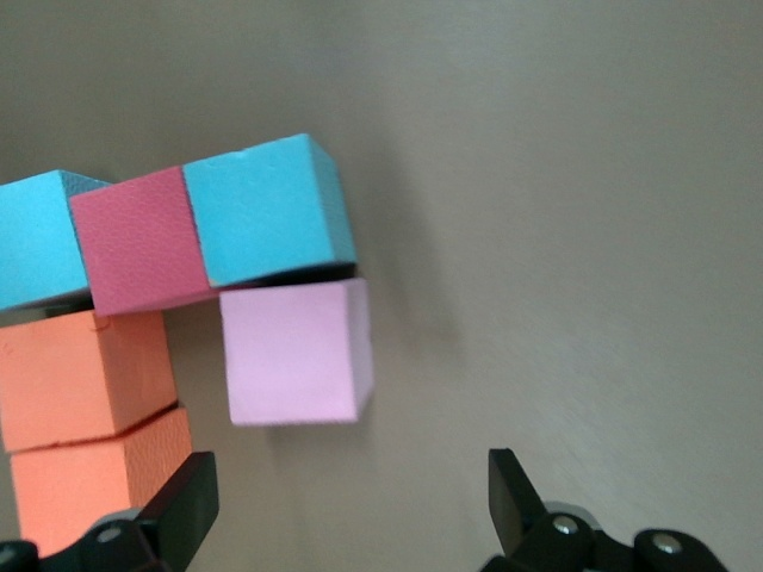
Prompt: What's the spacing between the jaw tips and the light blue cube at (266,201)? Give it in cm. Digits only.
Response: 11.5

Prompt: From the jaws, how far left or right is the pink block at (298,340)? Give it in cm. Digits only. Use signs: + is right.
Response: -2.7

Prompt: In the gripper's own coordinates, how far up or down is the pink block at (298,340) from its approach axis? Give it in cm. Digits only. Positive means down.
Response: -3.1

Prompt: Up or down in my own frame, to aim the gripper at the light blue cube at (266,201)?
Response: up

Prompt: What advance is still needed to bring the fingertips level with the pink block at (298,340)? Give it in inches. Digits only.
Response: 1.9

